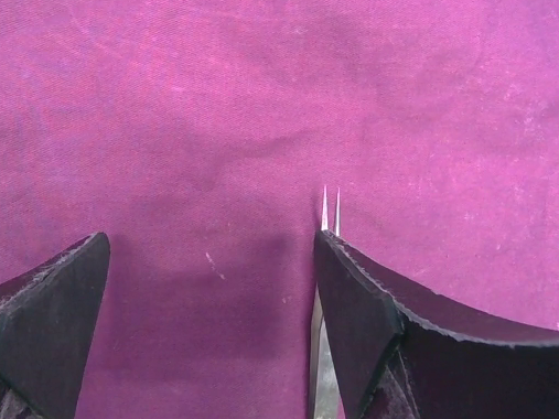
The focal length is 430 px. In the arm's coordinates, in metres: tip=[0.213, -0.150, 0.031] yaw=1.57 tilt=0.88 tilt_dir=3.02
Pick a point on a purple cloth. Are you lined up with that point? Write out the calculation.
Purple cloth: pixel (156, 75)
Spot straight below the gripper: (206, 234)
Error right in the image ≈ -0.020 m
Error up in the image ≈ 0.060 m
Image right, in the arm's axes = (cos(yaw), sin(yaw)) = (cos(1.57), sin(1.57)) = (0.001, 1.000)
Image up, in the arm's axes = (-sin(yaw), cos(yaw)) = (-1.000, 0.001)
Move = error right · image right + error up · image up = -0.020 · (0.001, 1.000) + 0.060 · (-1.000, 0.001) = (-0.060, -0.020) m
New position = tip + move = (0.213, -0.150) + (-0.060, -0.020) = (0.153, -0.170) m
Distance to move = √((-0.060)² + (-0.020)²) = 0.063 m
Lined up (within 0.02 m)? 0.063 ≥ 0.02, so no
